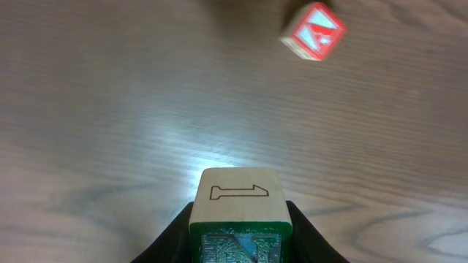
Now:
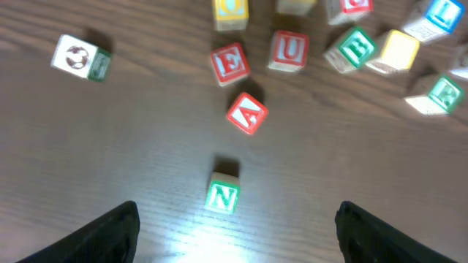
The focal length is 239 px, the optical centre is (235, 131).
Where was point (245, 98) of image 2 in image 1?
[316, 11]
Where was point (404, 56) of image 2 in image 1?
out of view
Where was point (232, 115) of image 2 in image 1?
[296, 34]
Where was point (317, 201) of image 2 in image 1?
[376, 141]
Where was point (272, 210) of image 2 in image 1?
[325, 150]
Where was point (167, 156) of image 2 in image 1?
[207, 90]
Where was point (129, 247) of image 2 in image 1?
on the gripper
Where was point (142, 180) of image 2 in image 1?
[179, 119]
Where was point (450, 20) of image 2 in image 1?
out of view
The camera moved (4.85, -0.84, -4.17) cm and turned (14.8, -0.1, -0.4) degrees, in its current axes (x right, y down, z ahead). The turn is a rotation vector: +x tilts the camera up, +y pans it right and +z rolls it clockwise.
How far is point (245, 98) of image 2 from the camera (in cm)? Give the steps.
In image 1: (316, 11)
Lens distortion: small
Without the rotation = (316, 11) rotated by (-14.8, 0.1, 0.4) degrees = (310, 81)
Shift in x = 310 - 245 = 65 px
Pixels from centre = 310 - 235 = 75 px
Depth = (focal length * move right - pixels from centre * move ahead) / shift = (239 * 4.85 - 75 * (-4.17)) / 65 = (1159.15 - (-312.75)) / 65 = 1471.9 / 65 = 22.6 cm
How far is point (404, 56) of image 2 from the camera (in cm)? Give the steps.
In image 1: out of view, so can't triangulate
Estimated depth ≈ 22.8 cm
